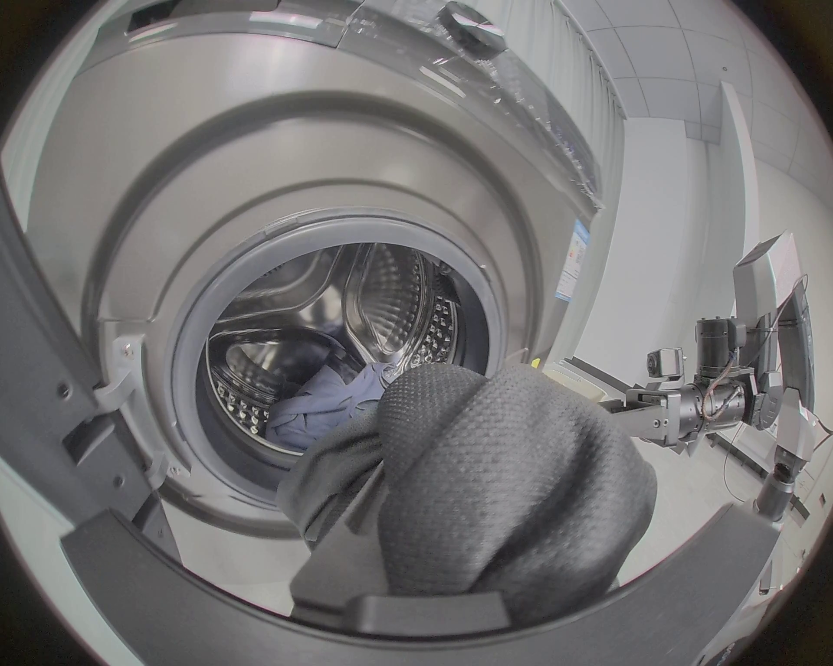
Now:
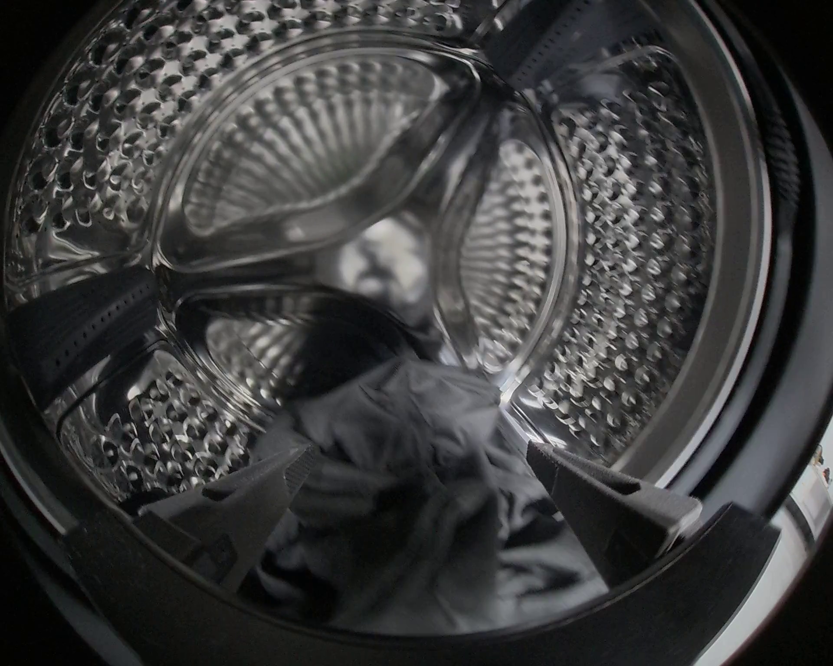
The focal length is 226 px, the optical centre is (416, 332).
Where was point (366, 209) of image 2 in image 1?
[308, 290]
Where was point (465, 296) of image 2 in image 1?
[365, 321]
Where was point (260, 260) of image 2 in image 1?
[257, 316]
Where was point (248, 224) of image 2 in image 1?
[242, 301]
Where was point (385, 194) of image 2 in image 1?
[316, 282]
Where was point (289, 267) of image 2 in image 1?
[273, 319]
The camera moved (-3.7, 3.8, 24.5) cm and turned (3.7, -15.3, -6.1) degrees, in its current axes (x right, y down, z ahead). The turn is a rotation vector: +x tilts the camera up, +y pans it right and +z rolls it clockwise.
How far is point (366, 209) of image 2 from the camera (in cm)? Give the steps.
Same point in image 1: (308, 290)
Lens distortion: too large to triangulate
Estimated depth ≈ 16.8 cm
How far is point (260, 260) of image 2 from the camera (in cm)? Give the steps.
Same point in image 1: (257, 316)
Lens distortion: too large to triangulate
Estimated depth ≈ 17.7 cm
